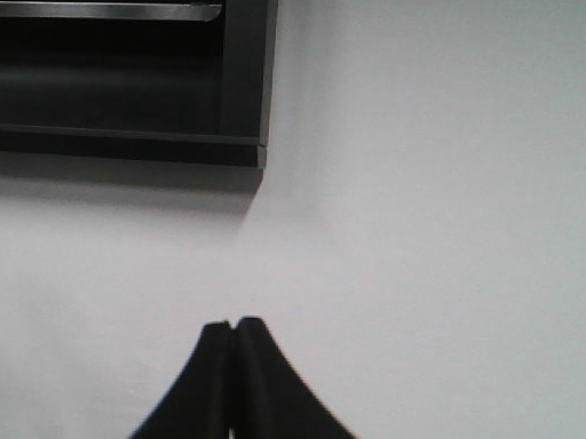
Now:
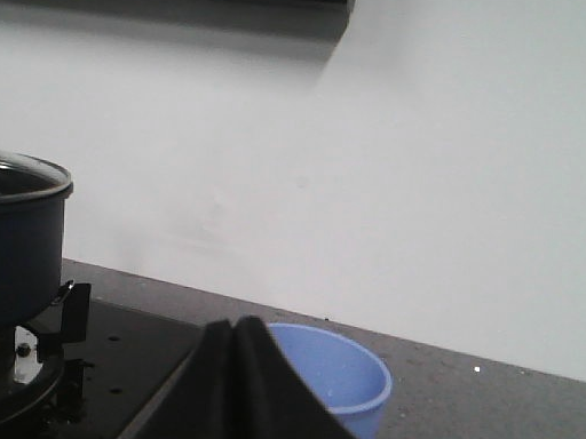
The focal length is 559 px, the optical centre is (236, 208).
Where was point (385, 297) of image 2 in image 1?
out of view
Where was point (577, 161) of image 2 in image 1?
[495, 300]
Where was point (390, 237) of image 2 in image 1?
[327, 387]
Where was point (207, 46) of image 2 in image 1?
[124, 202]
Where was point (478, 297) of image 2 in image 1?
out of view
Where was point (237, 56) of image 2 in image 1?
[155, 211]
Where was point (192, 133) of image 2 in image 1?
[113, 290]
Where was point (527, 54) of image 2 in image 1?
[432, 200]
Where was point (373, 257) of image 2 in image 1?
hidden
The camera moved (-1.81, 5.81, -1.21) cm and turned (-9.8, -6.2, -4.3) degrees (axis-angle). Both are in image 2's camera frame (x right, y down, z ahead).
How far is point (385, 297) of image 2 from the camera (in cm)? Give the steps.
In image 1: out of view, so can't triangulate
Depth ≈ 57.8 cm
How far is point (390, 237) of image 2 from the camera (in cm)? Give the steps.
In image 1: (327, 387)
Lens distortion: small
Without the rotation = (327, 387) rotated by (9.8, 6.2, 4.3) degrees = (376, 297)
Parallax in y = 297 - 237 = 60 px
Pixels from centre = 297 - 208 = 89 px
Depth = (focal length * move down - pixels from centre * move ahead) / parallax = (559 * 5.81 - 89 * (-1.21)) / 60 = (3247.79 - (-107.69)) / 60 = 3355.48 / 60 = 55.9 cm
